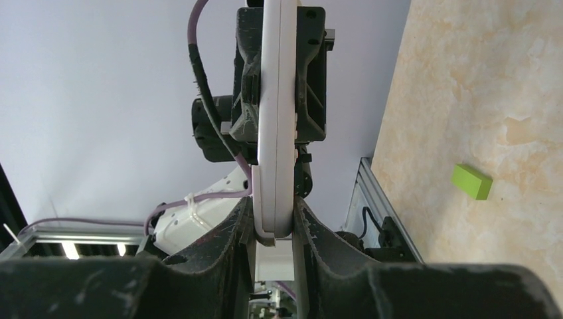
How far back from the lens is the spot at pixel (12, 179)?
~74.4 centimetres
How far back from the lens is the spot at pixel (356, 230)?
~76.0 centimetres
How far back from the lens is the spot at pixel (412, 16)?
~50.6 centimetres
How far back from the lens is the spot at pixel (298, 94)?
~13.3 centimetres
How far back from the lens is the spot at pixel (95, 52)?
~59.0 centimetres
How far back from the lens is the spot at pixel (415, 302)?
~3.1 centimetres
